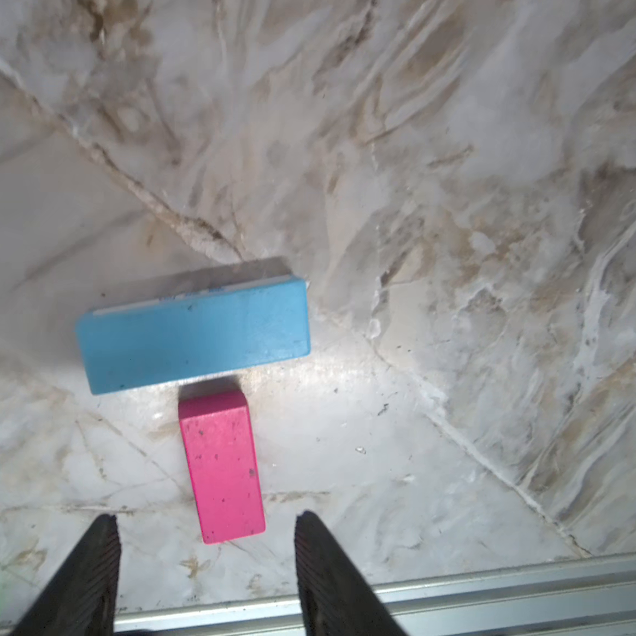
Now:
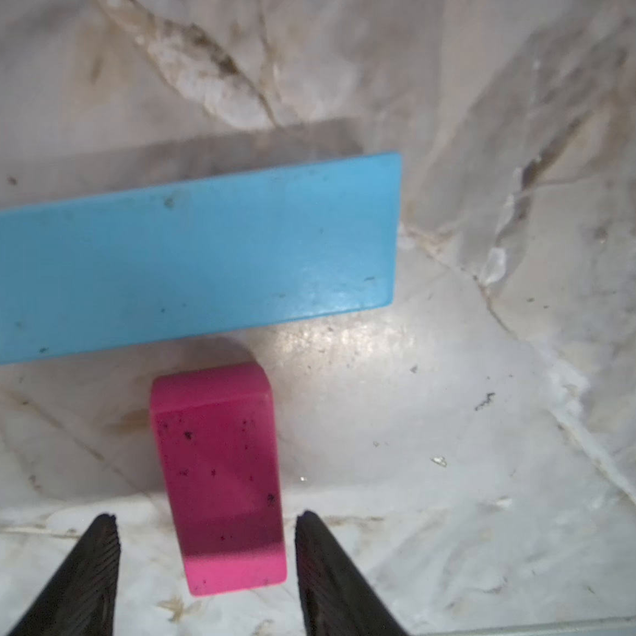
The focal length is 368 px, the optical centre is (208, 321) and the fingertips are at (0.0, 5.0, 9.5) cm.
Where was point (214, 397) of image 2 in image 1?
[215, 412]
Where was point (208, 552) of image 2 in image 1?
[214, 511]
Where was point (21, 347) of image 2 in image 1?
[110, 385]
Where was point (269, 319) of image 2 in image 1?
[244, 365]
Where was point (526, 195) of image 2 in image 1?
[385, 290]
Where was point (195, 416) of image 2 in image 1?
[205, 421]
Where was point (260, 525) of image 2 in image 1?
[246, 491]
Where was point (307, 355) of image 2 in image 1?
[270, 384]
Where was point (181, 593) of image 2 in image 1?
[196, 553]
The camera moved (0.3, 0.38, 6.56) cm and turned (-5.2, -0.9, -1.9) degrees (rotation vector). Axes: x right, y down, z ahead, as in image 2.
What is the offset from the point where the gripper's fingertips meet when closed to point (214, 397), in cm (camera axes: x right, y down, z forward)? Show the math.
In image 1: (215, 412)
Lens distortion: small, but non-square pixels can throw off triangulation
Estimated depth ≈ 8.3 cm
Right of the camera = (x - centre x) * depth / focal length = (214 - 208) * 8.3 / 368 = 0.1 cm
Down from the camera = (y - centre y) * depth / focal length = (397 - 321) * 8.3 / 368 = 1.7 cm
Offset = (right, down, depth) - fingertips = (0.1, 1.7, 8.3) - (0.0, 5.0, 9.5) = (0.1, -3.3, -1.2) cm
Between the fingers? no
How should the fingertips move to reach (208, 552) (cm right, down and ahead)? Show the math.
In image 1: (214, 511)
Lens distortion: small
Without the rotation = (214, 511) rotated by (5.2, 0.9, 1.9) degrees = (214, 471)
Shift in y = 471 - 552 = -81 px
Pixels from centre = 471 - 321 = 150 px
Depth = (focal length * move down - pixels from centre * move ahead) / shift = (368 * 0.38 - 150 * 6.56) / (-81) = (139.84 - 984) / (-81) = -844.16 / (-81) = 10.4 cm
Right of the camera ≈ 0.0 cm
Down from the camera ≈ 6.1 cm
Offset = (right, down, depth) - fingertips = (0.0, 6.1, 10.4) - (0.0, 5.0, 9.5) = (0.0, 1.1, 0.9) cm
Between the fingers? maybe
